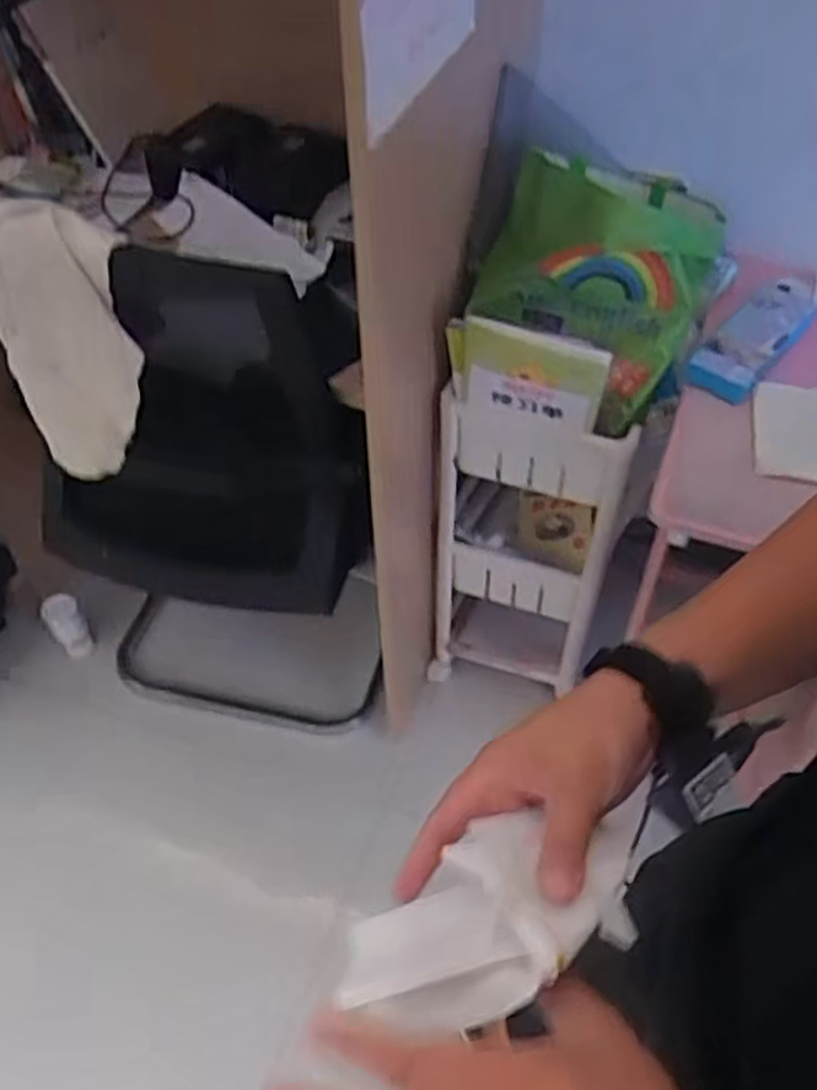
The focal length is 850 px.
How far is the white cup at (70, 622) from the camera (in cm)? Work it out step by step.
Edges: (51, 595), (83, 657)
Real span ≈ 13.8 cm
Apparent span = √((83 - 51)² + (657 - 595)²) = 70 px
Distance = focal length · real span / apparent span = 850 · 13.8 / 70 = 167.6 cm
